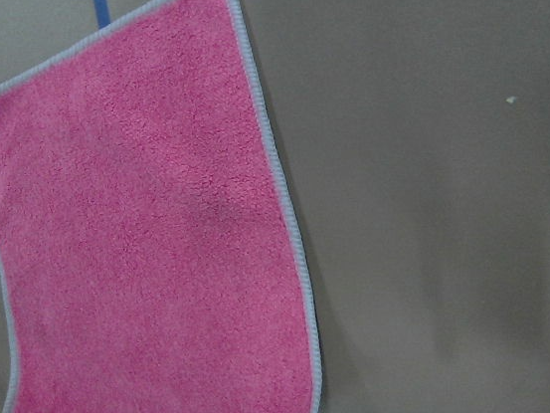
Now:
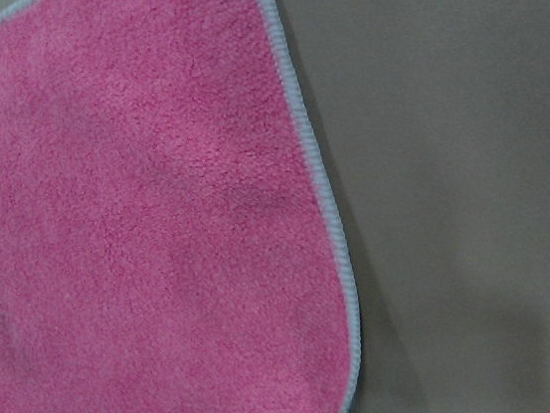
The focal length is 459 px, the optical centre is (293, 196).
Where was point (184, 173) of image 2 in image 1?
[186, 192]
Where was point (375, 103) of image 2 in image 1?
[325, 149]
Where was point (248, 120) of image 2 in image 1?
[234, 155]
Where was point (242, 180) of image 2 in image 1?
[228, 200]
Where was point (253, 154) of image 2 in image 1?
[237, 181]
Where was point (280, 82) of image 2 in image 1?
[259, 129]
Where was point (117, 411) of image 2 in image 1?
[127, 376]
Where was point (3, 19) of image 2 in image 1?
[51, 64]
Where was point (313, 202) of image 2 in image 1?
[280, 218]
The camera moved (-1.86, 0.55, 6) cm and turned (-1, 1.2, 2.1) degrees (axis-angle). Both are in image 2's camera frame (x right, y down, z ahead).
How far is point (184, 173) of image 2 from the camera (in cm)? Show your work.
In image 1: (186, 192)
Lens distortion: small
Corrected for the turn = (186, 192) rotated by (1, -1.2, -2.1) degrees = (176, 188)
Disparity in y = 188 - 173 = 15 px
Pixels from centre = 188 - 196 = -8 px
Depth = (focal length × move down - pixels from centre × move ahead) / disparity = (459 × 0.55 - (-8) × 6) / 15 = (252.45 - (-48)) / 15 = 300.45 / 15 = 20.0 cm
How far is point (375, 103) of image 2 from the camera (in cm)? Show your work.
In image 1: (325, 149)
Lens distortion: small
Corrected for the turn = (325, 149) rotated by (1, -1.2, -2.1) degrees = (314, 140)
Disparity in x = 314 - 375 = -61 px
Pixels from centre = 314 - 293 = 21 px
Depth = (focal length × move right - pixels from centre × move ahead) / disparity = (459 × (-1.86) - 21 × 6) / (-61) = (-853.74 - 126) / (-61) = -979.74 / (-61) = 16.1 cm
